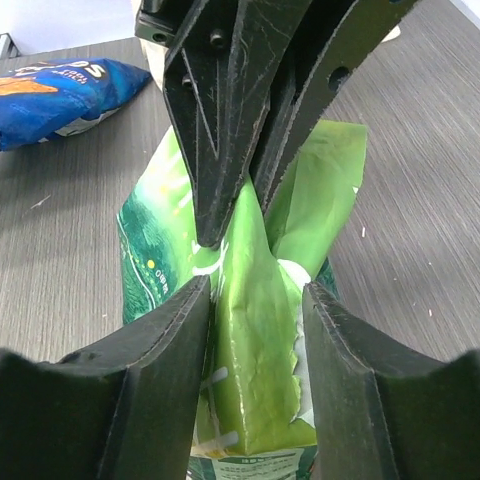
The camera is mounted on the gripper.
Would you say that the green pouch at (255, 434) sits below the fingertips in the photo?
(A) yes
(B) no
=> (A)
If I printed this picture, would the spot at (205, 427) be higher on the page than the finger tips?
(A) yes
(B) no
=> (B)
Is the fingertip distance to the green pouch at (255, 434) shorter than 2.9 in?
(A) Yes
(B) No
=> (A)
